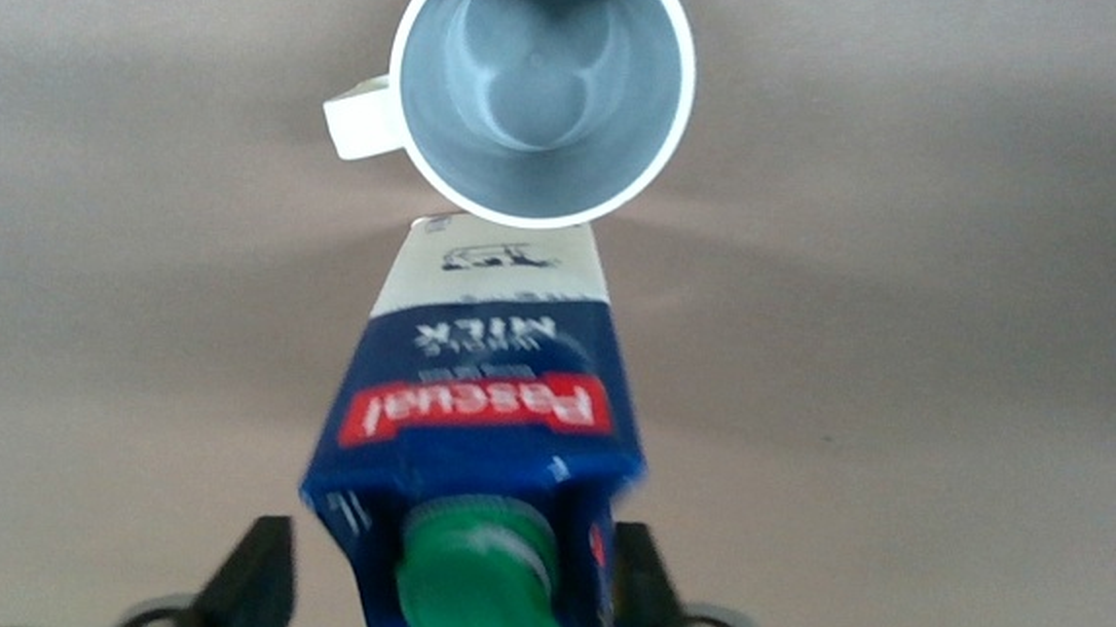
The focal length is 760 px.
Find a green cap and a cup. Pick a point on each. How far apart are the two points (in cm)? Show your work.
Green cap: pixel (478, 573), depth ≈ 13.6 cm
Cup: pixel (538, 90), depth ≈ 29.6 cm
Offset in the image plane ≈ 13.2 cm
Depth offset = 29.6 − 13.6 = 16.0 cm
Distance = √(offset in the image plane² + depth offset²) = √(13.2² + 16.0²) = 20.7 cm
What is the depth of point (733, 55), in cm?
29.2
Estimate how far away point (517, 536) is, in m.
0.140
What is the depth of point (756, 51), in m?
0.291
